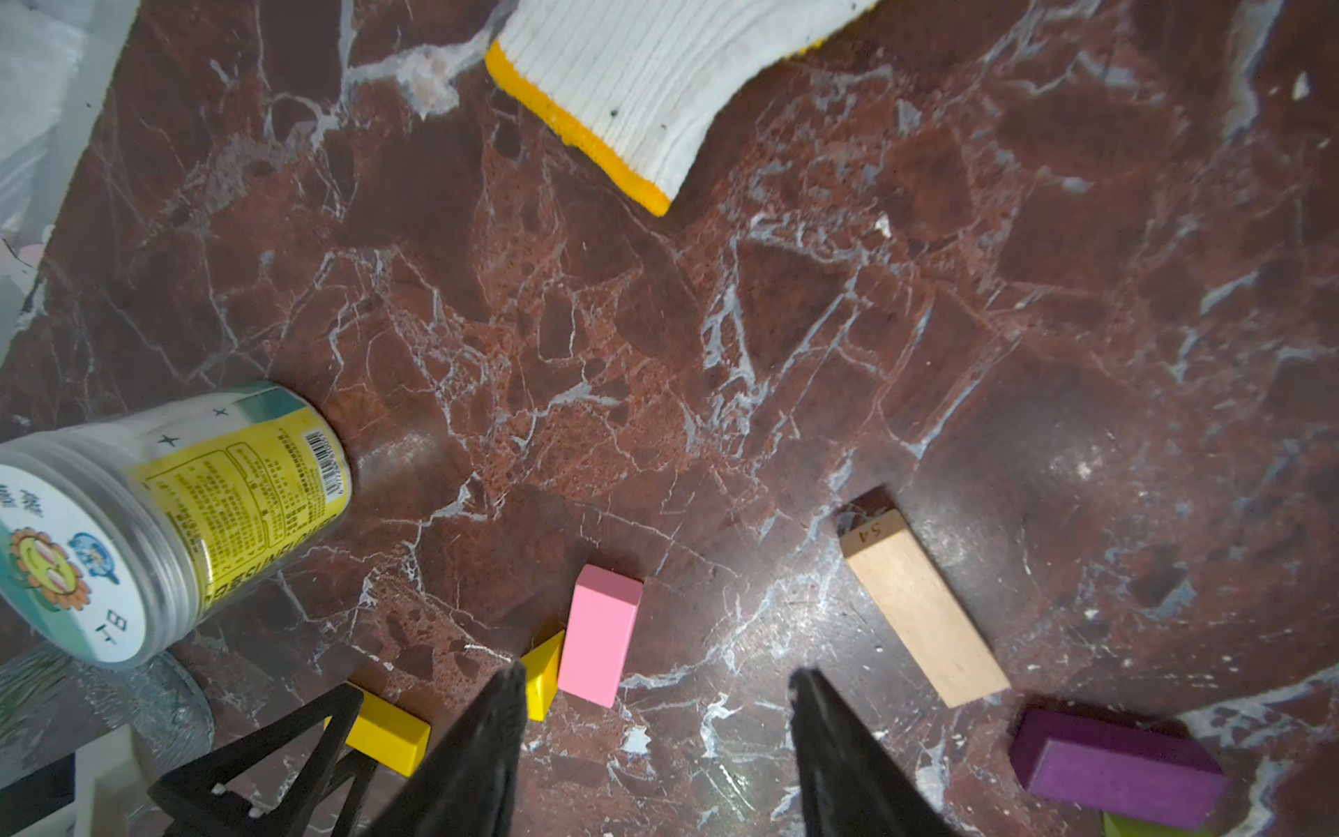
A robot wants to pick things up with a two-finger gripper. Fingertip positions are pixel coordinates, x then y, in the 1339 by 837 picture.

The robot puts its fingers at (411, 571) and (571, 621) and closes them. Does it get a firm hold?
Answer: No

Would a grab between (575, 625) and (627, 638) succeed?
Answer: No

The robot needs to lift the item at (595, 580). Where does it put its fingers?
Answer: [[534, 614], [650, 659]]

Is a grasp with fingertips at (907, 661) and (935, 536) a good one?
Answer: No

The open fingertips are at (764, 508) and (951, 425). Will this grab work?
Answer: No

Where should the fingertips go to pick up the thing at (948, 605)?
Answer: [[865, 626], [978, 574]]

